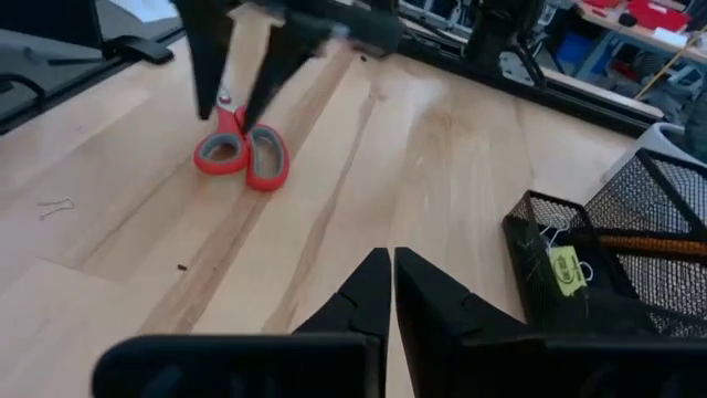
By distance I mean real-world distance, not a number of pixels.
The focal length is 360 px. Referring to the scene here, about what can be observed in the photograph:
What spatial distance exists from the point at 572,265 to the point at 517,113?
0.307 meters

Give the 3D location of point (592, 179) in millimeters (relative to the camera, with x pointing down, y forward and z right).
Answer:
(-23, 410, 273)

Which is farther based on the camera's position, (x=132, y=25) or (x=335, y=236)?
(x=132, y=25)

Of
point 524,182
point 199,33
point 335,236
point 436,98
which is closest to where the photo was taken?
point 199,33

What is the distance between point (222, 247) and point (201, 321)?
0.050 meters

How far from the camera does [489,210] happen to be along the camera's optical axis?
1.063 ft

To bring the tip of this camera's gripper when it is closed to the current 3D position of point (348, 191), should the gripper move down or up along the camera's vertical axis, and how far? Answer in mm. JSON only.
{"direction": "up", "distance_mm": 25}

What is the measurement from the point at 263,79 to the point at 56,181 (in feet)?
0.499

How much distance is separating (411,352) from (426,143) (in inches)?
12.37

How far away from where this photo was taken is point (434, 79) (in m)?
0.498

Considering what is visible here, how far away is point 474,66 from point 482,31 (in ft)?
0.156

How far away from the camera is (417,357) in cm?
7.9

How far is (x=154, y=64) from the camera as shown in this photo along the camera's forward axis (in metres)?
0.354

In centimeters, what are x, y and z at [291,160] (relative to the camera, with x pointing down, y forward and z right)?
(-3.3, 30.3, -5.5)

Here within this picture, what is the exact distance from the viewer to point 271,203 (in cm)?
26.4

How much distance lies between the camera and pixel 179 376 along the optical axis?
3.5 cm

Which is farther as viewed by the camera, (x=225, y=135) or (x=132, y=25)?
(x=132, y=25)

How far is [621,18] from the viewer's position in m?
1.696

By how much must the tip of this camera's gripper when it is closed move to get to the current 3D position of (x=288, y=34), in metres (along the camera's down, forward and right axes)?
(-0.115, 0.099, -0.050)

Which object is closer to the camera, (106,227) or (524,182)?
(106,227)

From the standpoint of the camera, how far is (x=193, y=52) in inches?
8.60

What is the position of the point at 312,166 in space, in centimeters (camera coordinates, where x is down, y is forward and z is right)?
(-2.9, 30.6, -3.8)

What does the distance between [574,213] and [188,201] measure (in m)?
0.311

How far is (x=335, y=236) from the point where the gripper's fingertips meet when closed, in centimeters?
15.2

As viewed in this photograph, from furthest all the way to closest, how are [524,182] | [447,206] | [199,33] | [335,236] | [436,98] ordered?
[436,98] > [524,182] > [447,206] > [335,236] > [199,33]

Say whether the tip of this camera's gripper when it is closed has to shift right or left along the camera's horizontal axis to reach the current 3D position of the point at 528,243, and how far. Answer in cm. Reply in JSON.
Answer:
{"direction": "right", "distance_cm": 12.3}

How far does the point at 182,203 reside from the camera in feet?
0.803
